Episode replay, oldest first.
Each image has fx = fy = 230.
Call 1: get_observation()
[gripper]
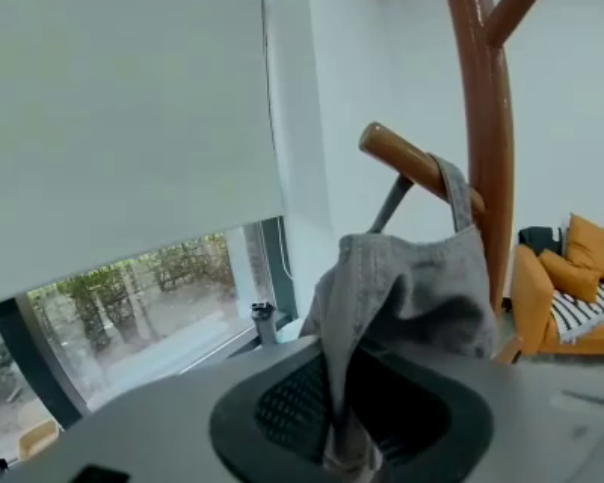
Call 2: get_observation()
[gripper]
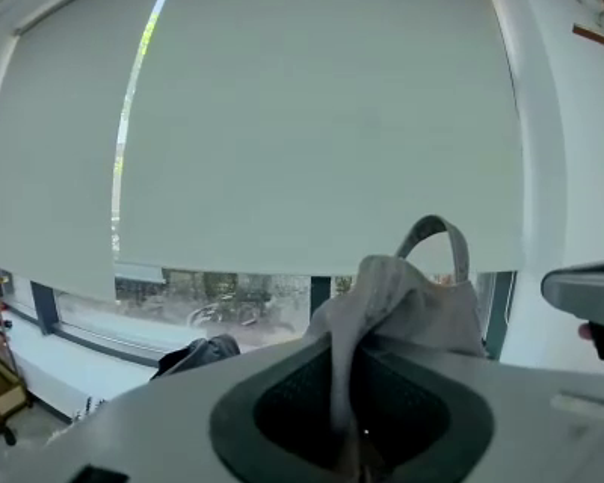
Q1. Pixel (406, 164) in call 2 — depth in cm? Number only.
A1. 74.5

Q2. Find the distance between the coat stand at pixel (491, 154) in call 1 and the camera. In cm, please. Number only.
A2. 10.6

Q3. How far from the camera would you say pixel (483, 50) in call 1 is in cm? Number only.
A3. 8.2

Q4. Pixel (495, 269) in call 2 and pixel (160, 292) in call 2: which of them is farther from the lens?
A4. pixel (160, 292) in call 2

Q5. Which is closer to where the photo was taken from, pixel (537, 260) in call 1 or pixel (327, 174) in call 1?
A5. pixel (327, 174) in call 1

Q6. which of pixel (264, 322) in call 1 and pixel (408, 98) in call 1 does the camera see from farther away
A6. pixel (408, 98) in call 1

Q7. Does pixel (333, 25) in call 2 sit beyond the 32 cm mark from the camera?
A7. Yes.

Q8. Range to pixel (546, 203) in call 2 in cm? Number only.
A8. 62.3

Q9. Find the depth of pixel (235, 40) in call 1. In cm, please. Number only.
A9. 64.6

